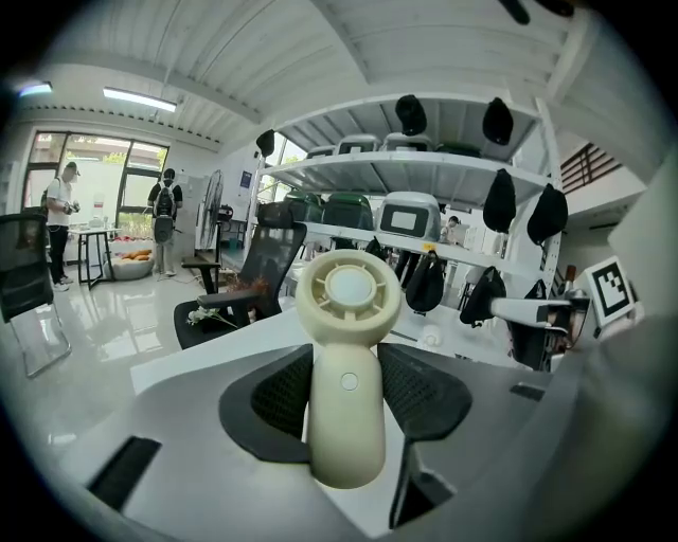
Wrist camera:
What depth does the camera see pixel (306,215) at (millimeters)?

It's 1078 mm away.

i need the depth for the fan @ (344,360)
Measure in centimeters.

Depth: 7.8 cm.

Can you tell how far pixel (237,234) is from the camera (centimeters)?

396.0 cm.

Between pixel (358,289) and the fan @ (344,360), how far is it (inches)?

About 1.6 in, straight-line.

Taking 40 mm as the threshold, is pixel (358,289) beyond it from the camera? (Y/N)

Y.

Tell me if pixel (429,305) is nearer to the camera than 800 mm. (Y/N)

Y.

